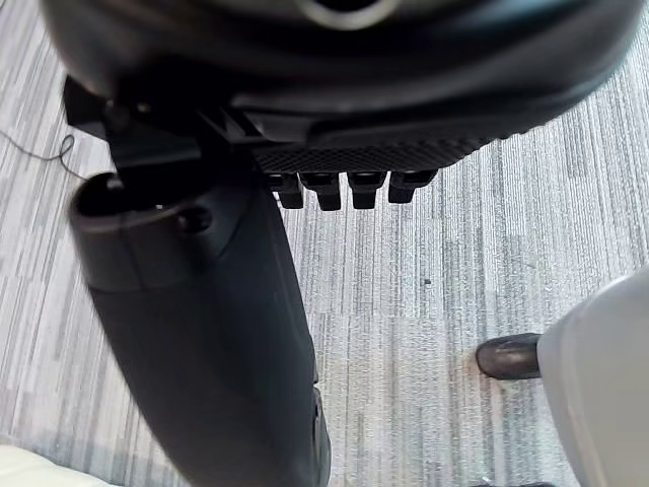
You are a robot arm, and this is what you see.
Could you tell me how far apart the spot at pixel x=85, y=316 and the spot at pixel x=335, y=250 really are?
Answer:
27 inches
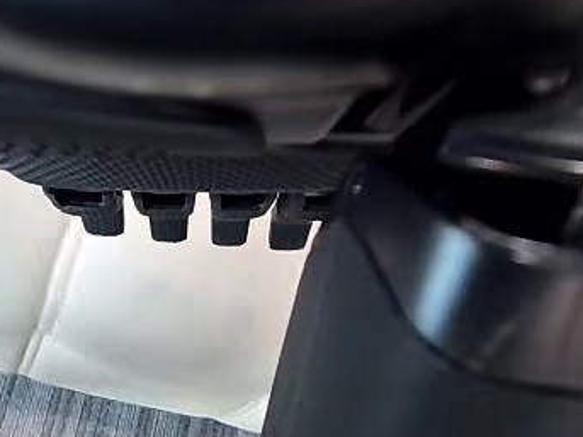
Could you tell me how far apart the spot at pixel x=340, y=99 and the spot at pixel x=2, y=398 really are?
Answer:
22 inches
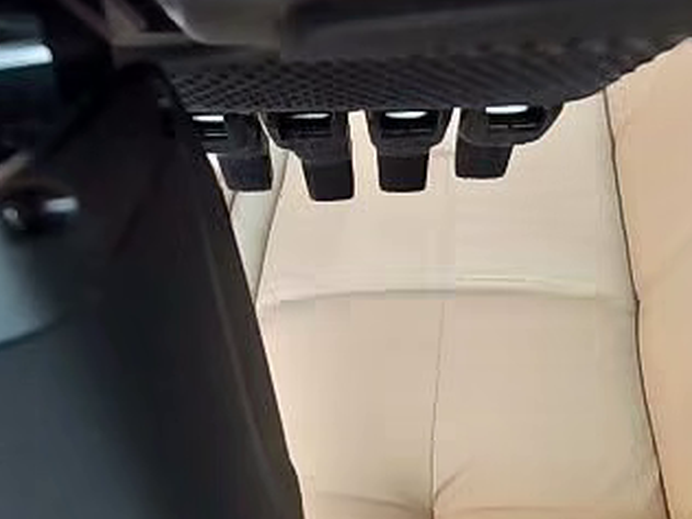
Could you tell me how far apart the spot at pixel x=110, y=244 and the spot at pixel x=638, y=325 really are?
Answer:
23 inches
